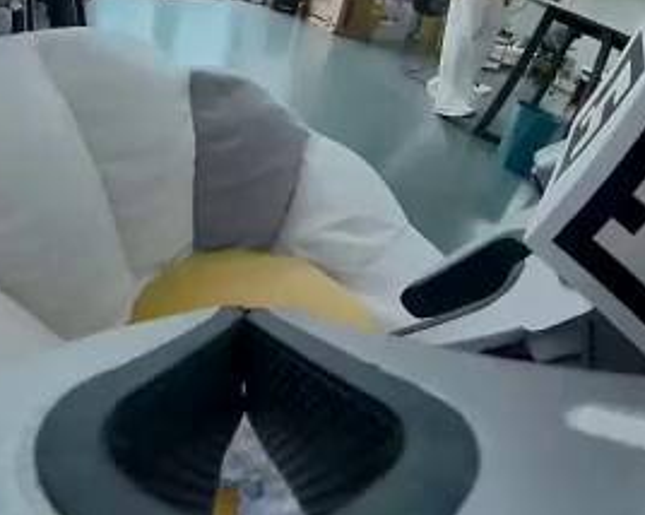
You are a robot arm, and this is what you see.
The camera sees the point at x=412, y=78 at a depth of 7.7ft.
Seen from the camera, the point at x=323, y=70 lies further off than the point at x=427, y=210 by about 2.5ft.
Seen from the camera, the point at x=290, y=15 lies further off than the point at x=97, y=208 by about 8.2ft.
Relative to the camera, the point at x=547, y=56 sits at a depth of 16.6ft.
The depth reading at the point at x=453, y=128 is 6.0ft.
